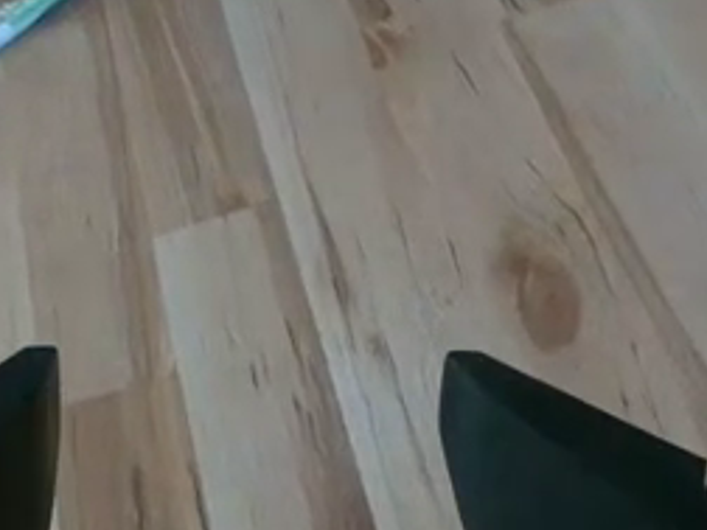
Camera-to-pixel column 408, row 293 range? Roughly 28.0 cm
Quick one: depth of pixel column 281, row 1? Roughly 33.4 cm
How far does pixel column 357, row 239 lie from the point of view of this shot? Roughly 28.9 cm
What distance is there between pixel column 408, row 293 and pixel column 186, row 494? Roughly 8.8 cm
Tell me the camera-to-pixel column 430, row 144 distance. Roughly 30.2 cm
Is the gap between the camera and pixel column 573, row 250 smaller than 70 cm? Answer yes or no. Yes
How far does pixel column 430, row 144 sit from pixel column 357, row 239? Roughly 4.1 cm
